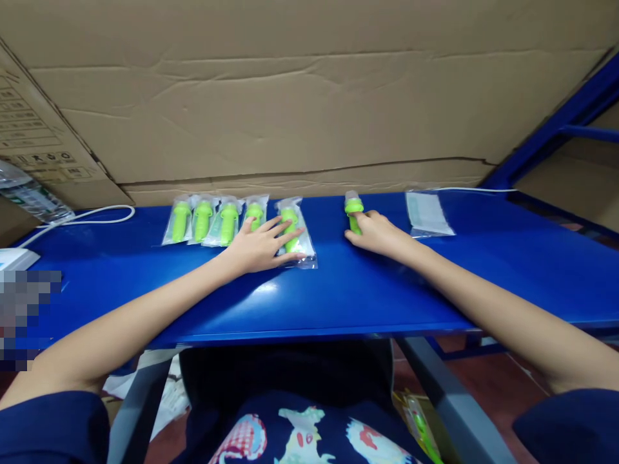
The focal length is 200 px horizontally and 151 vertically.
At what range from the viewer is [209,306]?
254 millimetres

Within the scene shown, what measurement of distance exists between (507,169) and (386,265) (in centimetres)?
46.1

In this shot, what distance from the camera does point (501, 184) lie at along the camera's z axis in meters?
0.612

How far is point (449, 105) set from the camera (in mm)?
449

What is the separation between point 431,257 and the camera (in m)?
0.304

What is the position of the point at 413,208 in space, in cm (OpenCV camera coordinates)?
(21.7, -6.9, 51.9)

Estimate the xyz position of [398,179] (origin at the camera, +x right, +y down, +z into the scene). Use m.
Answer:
(0.206, -0.169, 0.573)

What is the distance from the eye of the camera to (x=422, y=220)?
0.478m

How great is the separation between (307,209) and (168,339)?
0.365 m

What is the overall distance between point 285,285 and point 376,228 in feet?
0.585

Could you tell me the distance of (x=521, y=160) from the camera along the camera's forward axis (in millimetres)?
562

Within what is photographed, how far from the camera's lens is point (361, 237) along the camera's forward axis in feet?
1.150

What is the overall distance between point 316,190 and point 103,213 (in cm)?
53.2

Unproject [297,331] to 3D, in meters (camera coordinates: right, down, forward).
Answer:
(-0.018, 0.170, 0.267)

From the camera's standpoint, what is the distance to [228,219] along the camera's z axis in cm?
39.7

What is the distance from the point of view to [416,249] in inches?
12.20

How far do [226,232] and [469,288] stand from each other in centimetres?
35.5

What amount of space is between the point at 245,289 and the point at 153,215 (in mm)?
382

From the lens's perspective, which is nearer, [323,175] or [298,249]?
[298,249]
